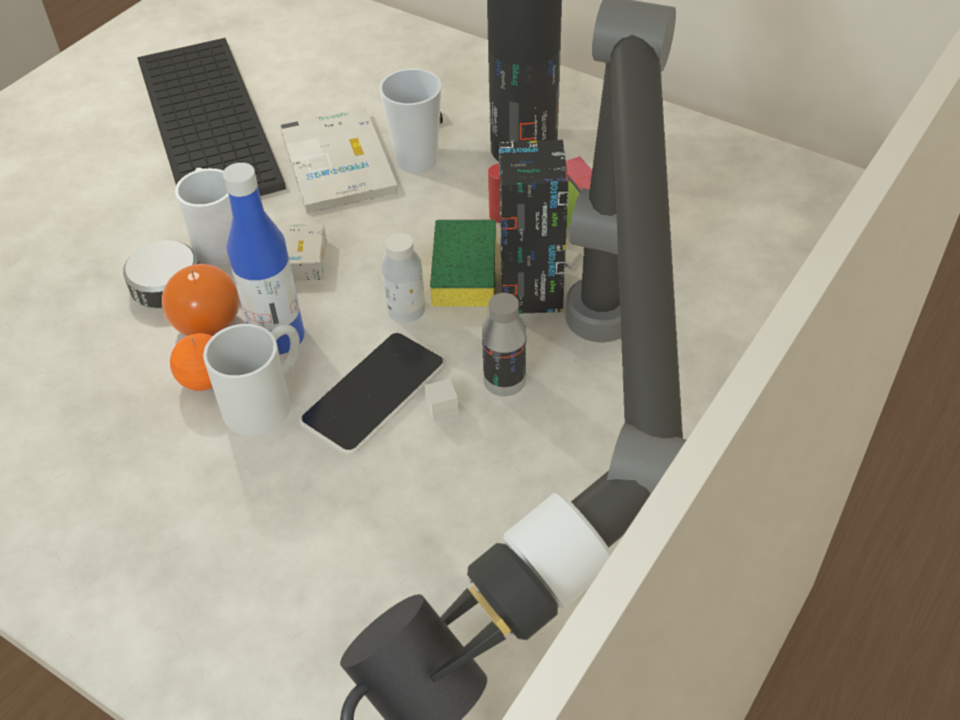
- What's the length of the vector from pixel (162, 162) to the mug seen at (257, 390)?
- approximately 0.50 metres
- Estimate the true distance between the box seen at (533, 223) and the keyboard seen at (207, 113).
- approximately 0.58 metres
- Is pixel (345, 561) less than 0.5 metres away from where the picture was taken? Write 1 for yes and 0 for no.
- 0
